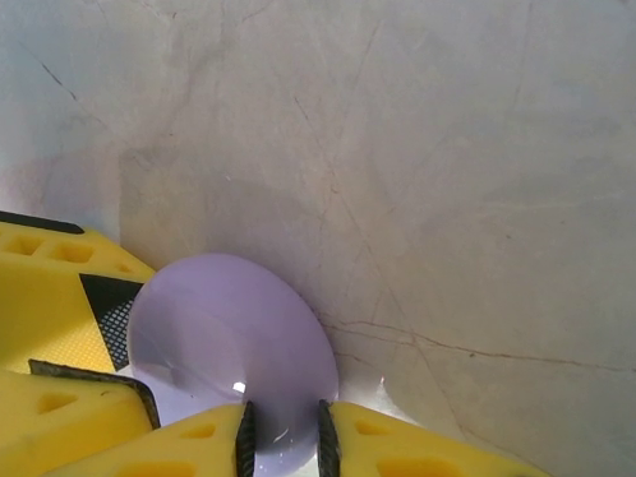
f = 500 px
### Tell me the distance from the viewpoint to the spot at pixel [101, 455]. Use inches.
Around 2.6 inches

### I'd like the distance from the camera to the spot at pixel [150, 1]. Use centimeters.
Around 10.1 centimeters

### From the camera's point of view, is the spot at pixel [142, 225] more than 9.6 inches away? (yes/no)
No

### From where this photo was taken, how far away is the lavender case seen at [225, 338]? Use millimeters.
Around 92 millimeters

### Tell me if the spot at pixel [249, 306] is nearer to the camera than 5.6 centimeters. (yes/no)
No

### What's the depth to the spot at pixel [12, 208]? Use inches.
Around 6.9 inches

